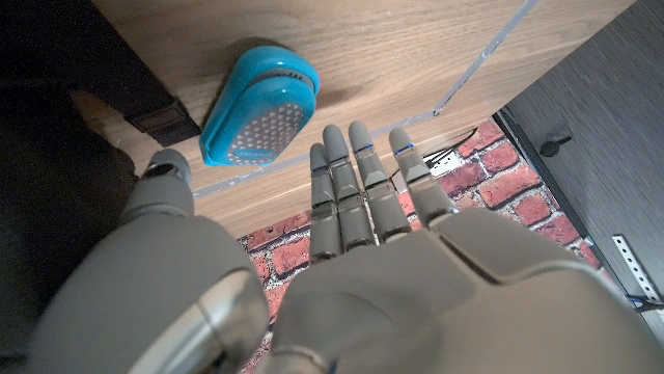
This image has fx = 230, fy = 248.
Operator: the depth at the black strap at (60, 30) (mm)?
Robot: 86 millimeters.
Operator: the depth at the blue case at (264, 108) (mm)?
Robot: 125 millimeters.
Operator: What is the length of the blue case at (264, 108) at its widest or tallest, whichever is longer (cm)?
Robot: 7.6 centimeters.
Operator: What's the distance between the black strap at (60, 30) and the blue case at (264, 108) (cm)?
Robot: 7.7 centimeters.
